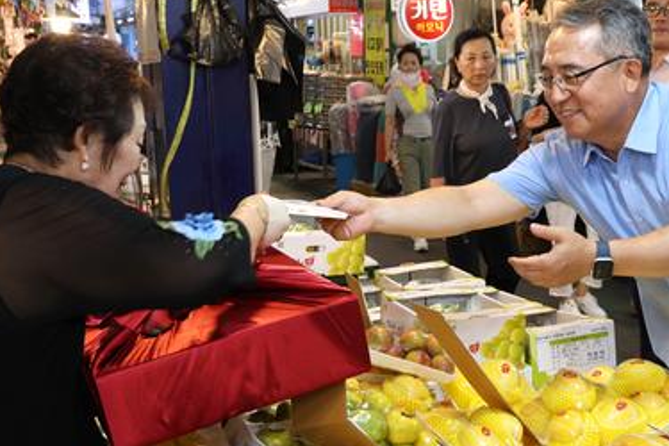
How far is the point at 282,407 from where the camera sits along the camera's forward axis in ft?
7.55

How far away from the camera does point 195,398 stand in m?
1.82

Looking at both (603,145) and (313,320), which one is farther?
(603,145)

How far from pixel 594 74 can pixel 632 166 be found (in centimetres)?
31

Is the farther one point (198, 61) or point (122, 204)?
point (198, 61)

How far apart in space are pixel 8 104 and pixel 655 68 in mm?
3513

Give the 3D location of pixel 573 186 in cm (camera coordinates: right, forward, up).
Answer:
(66, 275, 10)

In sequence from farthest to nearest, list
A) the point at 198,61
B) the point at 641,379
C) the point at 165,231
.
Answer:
the point at 198,61 > the point at 641,379 > the point at 165,231

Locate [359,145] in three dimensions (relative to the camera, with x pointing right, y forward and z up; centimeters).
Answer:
(31, 1244, 96)

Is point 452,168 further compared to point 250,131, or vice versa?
point 452,168

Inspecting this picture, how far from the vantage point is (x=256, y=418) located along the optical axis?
89.6 inches

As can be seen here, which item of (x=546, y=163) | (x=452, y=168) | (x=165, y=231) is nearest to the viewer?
(x=165, y=231)

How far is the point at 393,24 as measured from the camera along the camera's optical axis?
12751 millimetres

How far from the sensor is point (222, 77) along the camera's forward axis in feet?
14.7

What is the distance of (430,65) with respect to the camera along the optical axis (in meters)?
14.3

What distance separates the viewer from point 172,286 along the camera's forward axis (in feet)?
5.54

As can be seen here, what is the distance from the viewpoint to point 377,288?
4452 millimetres

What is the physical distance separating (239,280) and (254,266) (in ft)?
0.27

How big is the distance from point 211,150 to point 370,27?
29.6ft

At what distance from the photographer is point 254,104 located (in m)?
4.59

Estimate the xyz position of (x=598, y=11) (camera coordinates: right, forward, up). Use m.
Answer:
(0.63, 2.38, 0.50)

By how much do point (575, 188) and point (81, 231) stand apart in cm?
154

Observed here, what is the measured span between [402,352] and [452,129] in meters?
3.46
